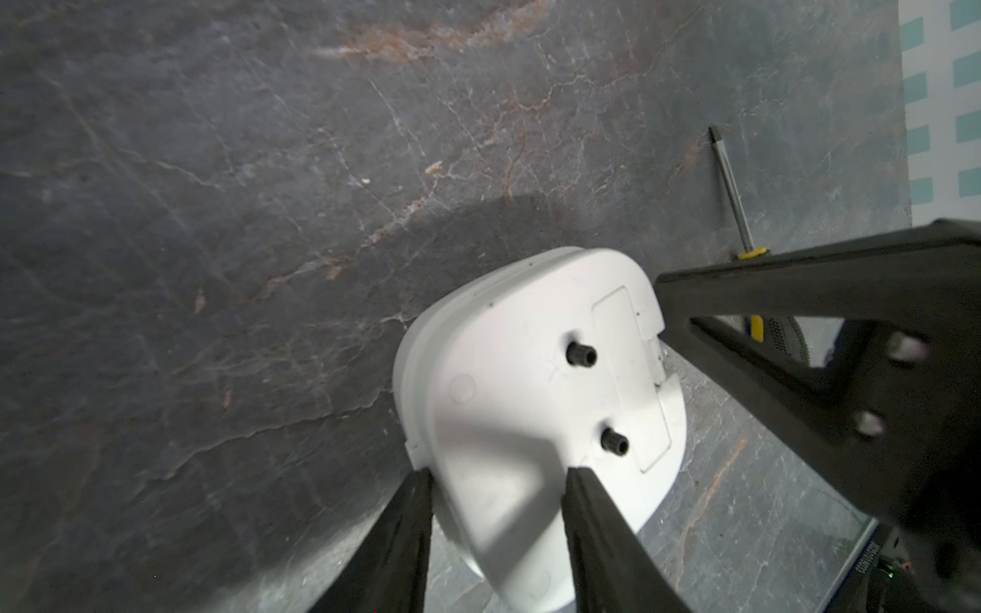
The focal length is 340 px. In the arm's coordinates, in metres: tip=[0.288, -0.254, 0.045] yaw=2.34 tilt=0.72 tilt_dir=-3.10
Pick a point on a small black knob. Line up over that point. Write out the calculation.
Small black knob: pixel (580, 354)
Where the gripper would land: (495, 491)
Gap right in the image: about 0.023 m
Gap up in the image: about 0.035 m
Image right, in the arm's axes = (cos(yaw), sin(yaw)) = (cos(2.34), sin(2.34)) = (-0.696, 0.718)
Image up, in the arm's axes = (-sin(yaw), cos(yaw)) = (-0.718, -0.696)
Move = gap right * image right + gap up * image up = 0.023 * (-0.696, 0.718) + 0.035 * (-0.718, -0.696) = (-0.041, -0.008) m
Target = tip + move = (0.288, -0.254) + (-0.041, -0.008) = (0.247, -0.262) m
Length of the move = sqrt((-0.041)^2 + (-0.008)^2) = 0.042 m
Lined up already (within 0.02 m)? 0.042 >= 0.02, so no
